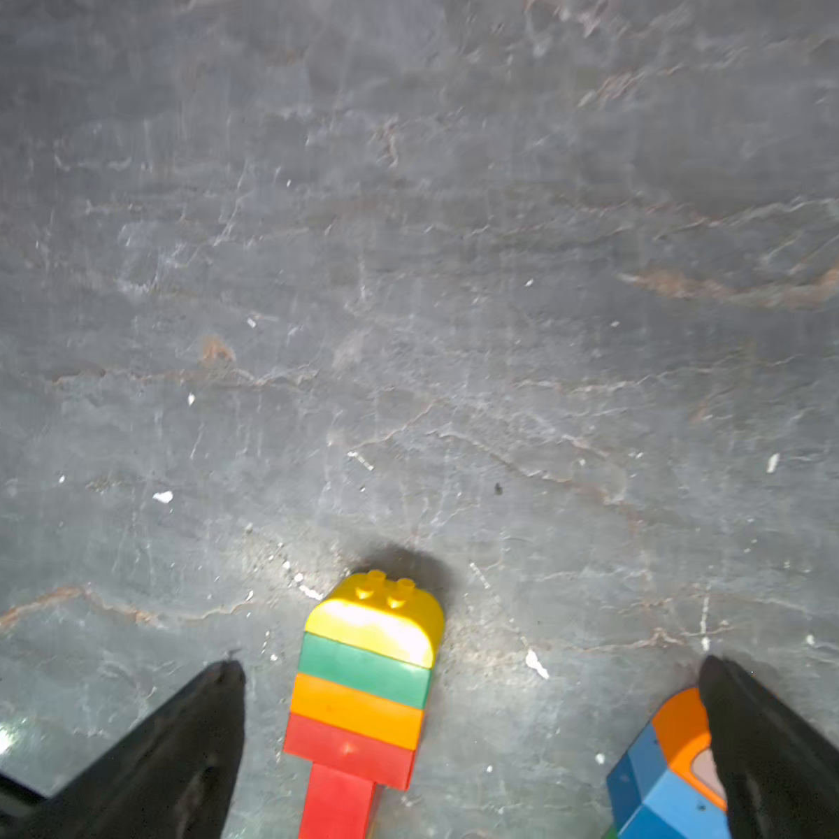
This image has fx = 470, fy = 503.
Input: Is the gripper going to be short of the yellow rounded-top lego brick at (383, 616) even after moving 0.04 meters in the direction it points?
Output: yes
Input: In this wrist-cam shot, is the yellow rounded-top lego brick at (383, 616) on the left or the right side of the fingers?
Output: I'd say left.
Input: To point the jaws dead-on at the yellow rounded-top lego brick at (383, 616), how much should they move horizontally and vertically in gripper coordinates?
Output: You'd move 0.044 meters left and 0.087 meters down.
